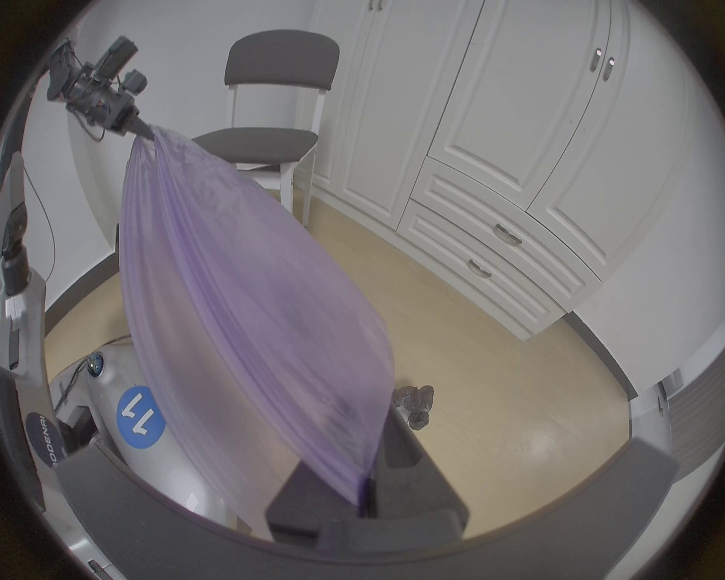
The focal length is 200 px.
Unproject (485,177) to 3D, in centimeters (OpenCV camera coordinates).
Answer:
(41.0, -37.6, 53.1)

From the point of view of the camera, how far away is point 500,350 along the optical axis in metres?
0.690

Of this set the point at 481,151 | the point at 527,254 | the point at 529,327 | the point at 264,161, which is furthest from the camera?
the point at 529,327

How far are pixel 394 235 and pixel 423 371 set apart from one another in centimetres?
62.9

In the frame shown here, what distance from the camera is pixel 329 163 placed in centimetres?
89.5

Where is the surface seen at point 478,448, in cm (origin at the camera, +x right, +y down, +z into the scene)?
(34.8, 47.5, 43.7)

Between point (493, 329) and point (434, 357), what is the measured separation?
14.39 inches

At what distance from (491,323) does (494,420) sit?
0.423 m

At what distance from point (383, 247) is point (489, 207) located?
0.498m

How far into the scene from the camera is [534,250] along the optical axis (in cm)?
53.9

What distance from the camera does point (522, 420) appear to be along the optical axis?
507mm

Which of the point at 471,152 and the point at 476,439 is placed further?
the point at 471,152

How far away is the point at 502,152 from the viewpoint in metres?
0.456

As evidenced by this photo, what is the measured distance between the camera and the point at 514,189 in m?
0.495

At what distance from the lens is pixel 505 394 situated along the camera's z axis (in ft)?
1.862

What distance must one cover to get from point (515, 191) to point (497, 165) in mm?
102

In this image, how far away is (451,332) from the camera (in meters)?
0.695

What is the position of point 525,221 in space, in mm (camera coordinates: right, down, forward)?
(542, -232, 518)

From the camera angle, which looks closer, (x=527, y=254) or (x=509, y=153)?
(x=509, y=153)

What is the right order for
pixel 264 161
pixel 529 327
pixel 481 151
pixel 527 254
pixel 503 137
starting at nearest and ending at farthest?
1. pixel 264 161
2. pixel 503 137
3. pixel 481 151
4. pixel 527 254
5. pixel 529 327

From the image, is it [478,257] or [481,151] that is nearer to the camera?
[481,151]

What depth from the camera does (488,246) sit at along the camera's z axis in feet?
2.117

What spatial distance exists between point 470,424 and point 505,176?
792 millimetres
